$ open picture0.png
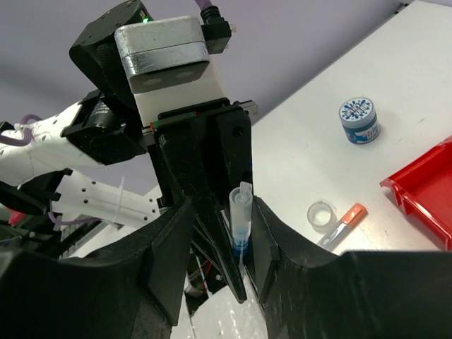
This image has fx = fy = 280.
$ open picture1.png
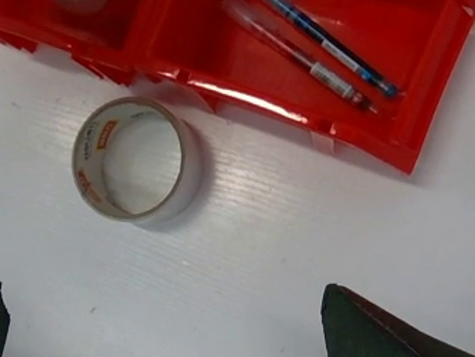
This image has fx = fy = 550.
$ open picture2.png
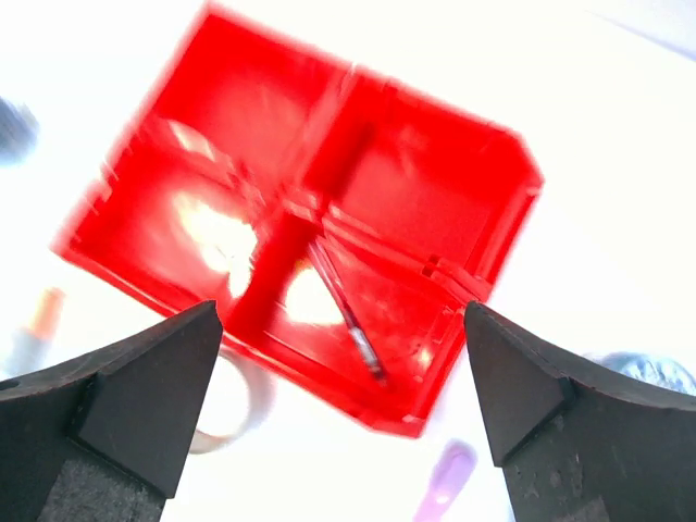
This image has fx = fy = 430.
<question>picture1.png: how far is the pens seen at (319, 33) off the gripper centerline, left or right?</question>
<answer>Right: 9.7 centimetres.</answer>
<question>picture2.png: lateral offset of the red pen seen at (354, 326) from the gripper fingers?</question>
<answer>Right: 0.2 centimetres.</answer>
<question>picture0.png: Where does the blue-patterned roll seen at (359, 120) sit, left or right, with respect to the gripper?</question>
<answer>Right.</answer>
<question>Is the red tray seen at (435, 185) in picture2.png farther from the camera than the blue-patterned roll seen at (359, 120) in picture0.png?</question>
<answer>No.</answer>
